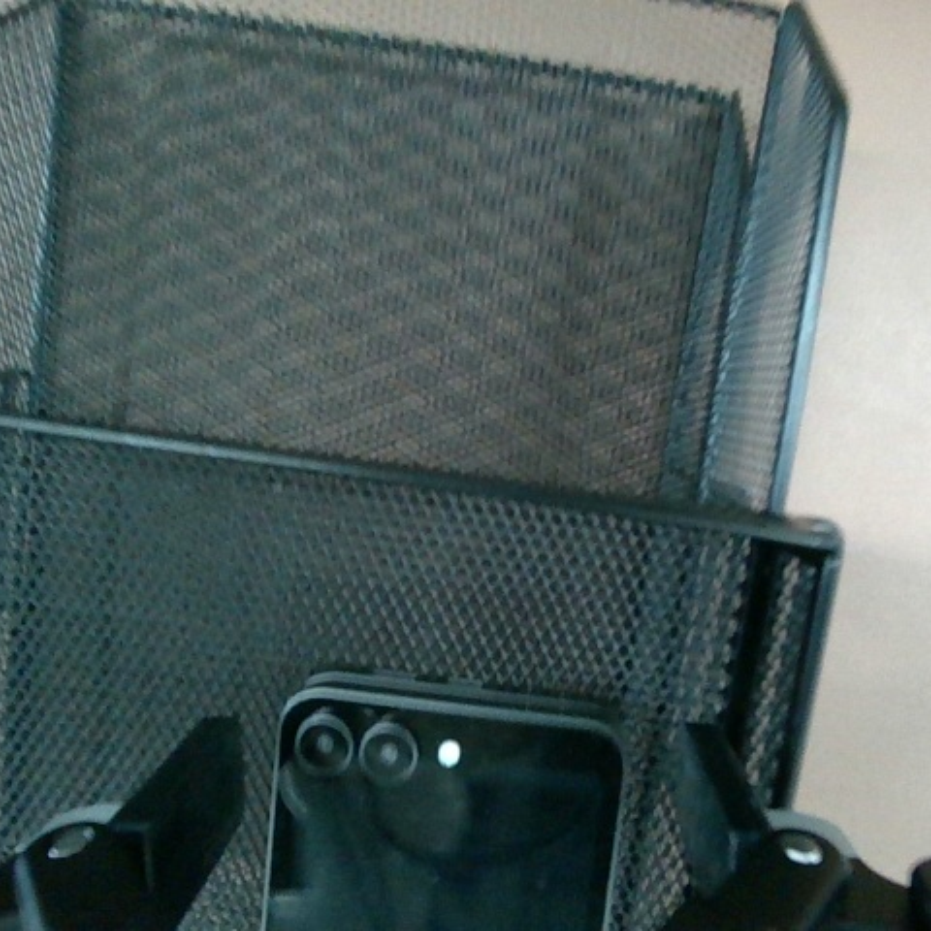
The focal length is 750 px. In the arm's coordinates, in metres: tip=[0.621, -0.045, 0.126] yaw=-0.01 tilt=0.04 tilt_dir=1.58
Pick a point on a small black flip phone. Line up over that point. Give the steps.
Small black flip phone: pixel (450, 842)
Going straight down, the gripper lands at: (467, 741)
Offset right in the image ≈ -0.003 m
Offset up in the image ≈ -0.015 m
Image right, in the arm's axes = (cos(yaw), sin(yaw)) = (cos(-0.01), sin(-0.01)) = (1.000, -0.010)
Image up, in the arm's axes = (-sin(yaw), cos(yaw)) = (0.010, 1.000)
Move = offset right × image right + offset up × image up = -0.003 × (1.000, -0.010) + (-0.015) × (0.010, 1.000) = (-0.003, -0.015) m
New position = tip + move = (0.621, -0.045) + (-0.003, -0.015) = (0.618, -0.060) m
Distance to move = √((-0.003)² + (-0.015)²) = 0.015 m
Already lined up (within 0.02 m)? 0.015 < 0.02, so yes
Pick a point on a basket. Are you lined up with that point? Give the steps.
Basket: pixel (377, 293)
Going straight down, the gripper lands at: (467, 741)
Offset right in the image ≈ -0.038 m
Offset up in the image ≈ 0.115 m
Image right, in the arm's axes = (cos(yaw), sin(yaw)) = (cos(-0.01), sin(-0.01)) = (1.000, -0.010)
Image up, in the arm's axes = (-sin(yaw), cos(yaw)) = (0.010, 1.000)
Move = offset right × image right + offset up × image up = -0.038 × (1.000, -0.010) + 0.115 × (0.010, 1.000) = (-0.037, 0.115) m
New position = tip + move = (0.621, -0.045) + (-0.037, 0.115) = (0.584, 0.070) m
Distance to move = √((-0.037)² + 0.115²) = 0.121 m
Lined up (within 0.02 m)? 0.121 ≥ 0.02, so no
